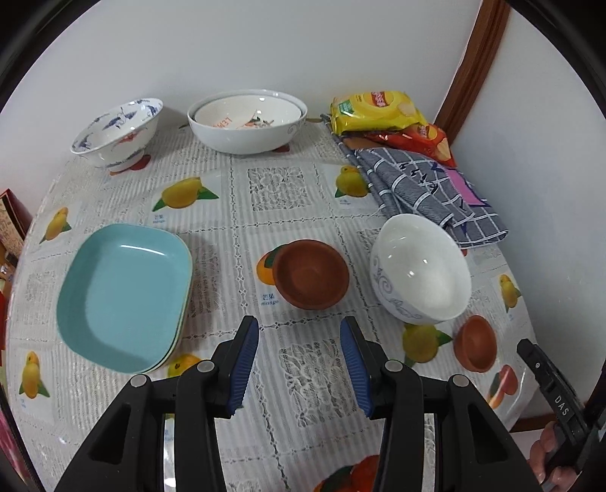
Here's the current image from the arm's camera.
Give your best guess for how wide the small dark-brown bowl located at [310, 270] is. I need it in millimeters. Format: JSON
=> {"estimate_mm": 71}
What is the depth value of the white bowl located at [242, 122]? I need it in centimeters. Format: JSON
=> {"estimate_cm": 37.1}
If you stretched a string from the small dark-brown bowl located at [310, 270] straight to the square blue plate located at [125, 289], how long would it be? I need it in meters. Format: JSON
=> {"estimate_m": 0.194}
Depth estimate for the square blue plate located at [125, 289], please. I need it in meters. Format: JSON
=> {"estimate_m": 0.186}
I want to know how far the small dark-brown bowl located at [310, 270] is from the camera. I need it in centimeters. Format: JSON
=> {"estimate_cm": 23.6}
